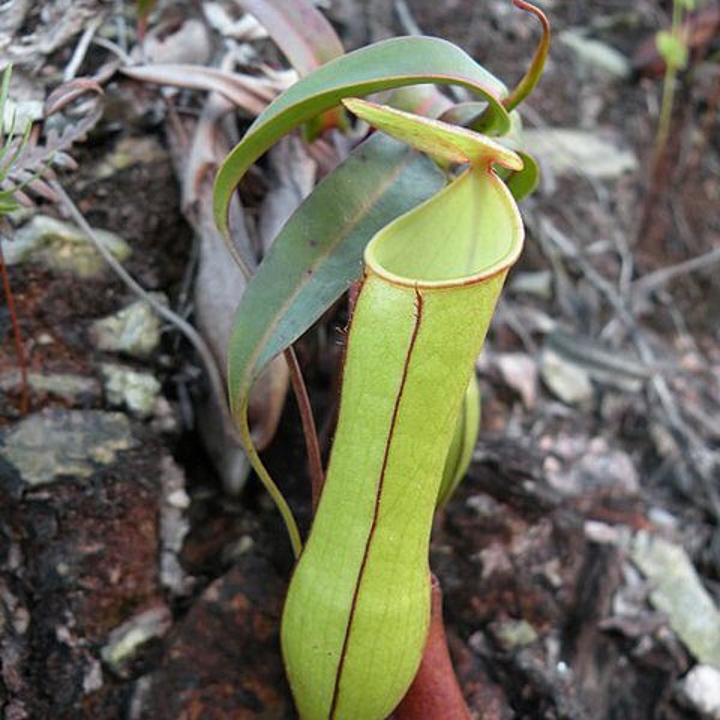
From this vantage point, how far off is the plant stem @ (306, 426)? No need to be exact.

13 in

What would a ruler say the dry stick @ (149, 300) is, lengthwise? No need to be exact.

3 in

Which one is deeper in the image, the dry stick @ (149, 300) or the pitcher mouth?

the dry stick

